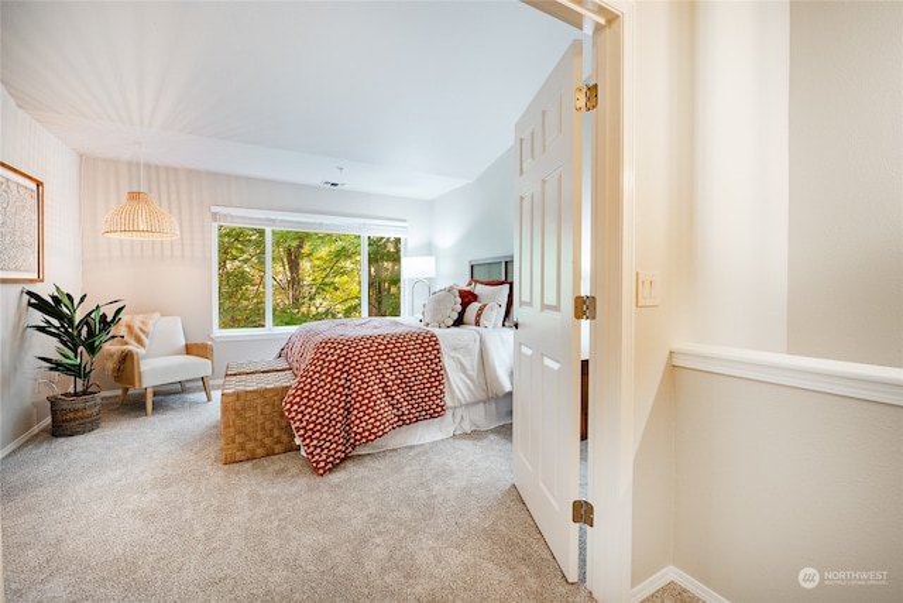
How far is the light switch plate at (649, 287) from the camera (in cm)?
128.0
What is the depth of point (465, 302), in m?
3.375
